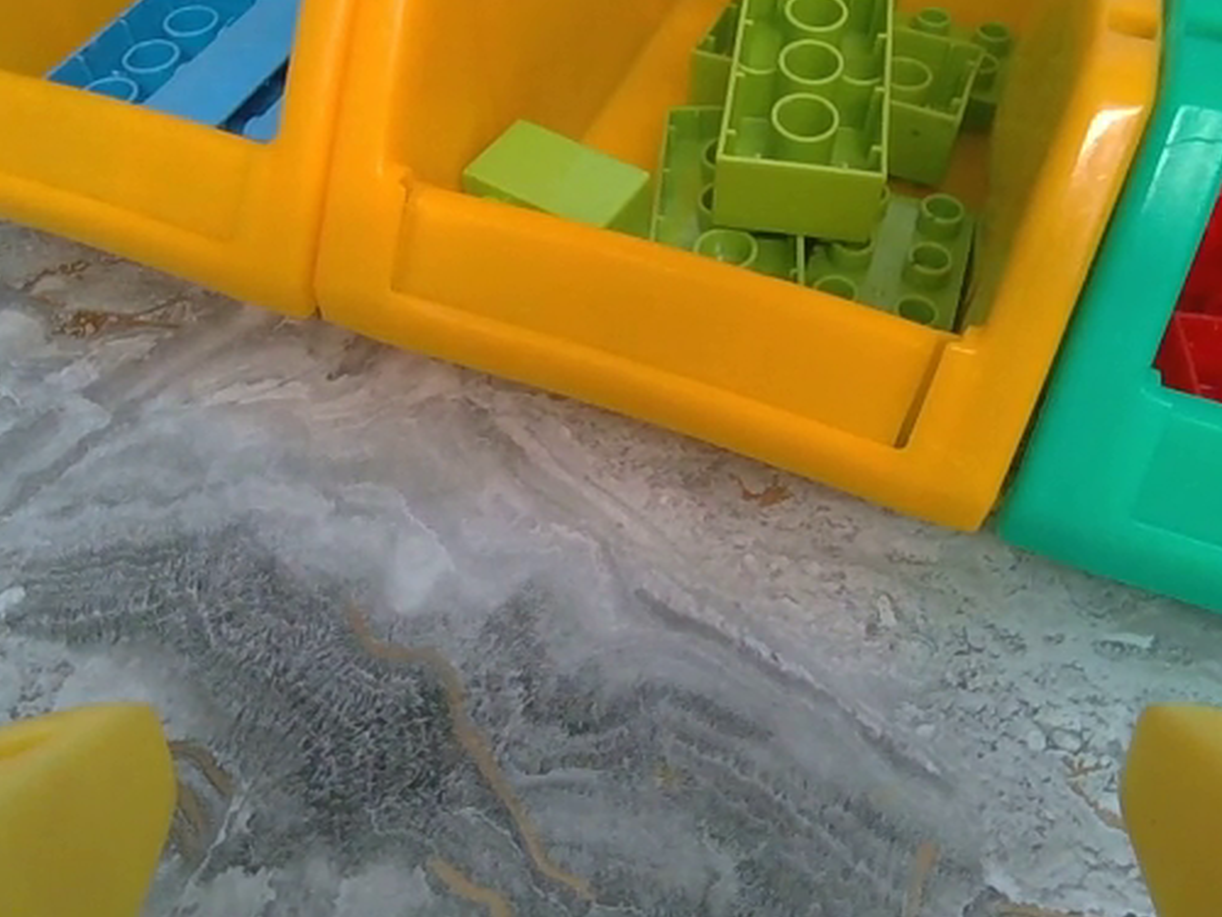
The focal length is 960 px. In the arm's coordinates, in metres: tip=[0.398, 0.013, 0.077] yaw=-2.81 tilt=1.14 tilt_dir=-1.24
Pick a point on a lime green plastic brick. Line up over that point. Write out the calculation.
Lime green plastic brick: at (534, 167)
Where the gripper would land: (640, 905)
Error right in the image ≈ -0.021 m
Error up in the image ≈ 0.119 m
Image right, in the arm's axes = (cos(yaw), sin(yaw)) = (cos(-2.81), sin(-2.81)) = (-0.946, -0.326)
Image up, in the arm's axes = (-sin(yaw), cos(yaw)) = (0.326, -0.946)
Move = error right * image right + error up * image up = -0.021 * (-0.946, -0.326) + 0.119 * (0.326, -0.946) = (0.059, -0.106) m
Target = tip + move = (0.398, 0.013) + (0.059, -0.106) = (0.457, -0.093) m
Distance to move = sqrt(0.059^2 + (-0.106)^2) = 0.121 m
Lined up before the move (within 0.02 m)? 0.121 >= 0.02, so no
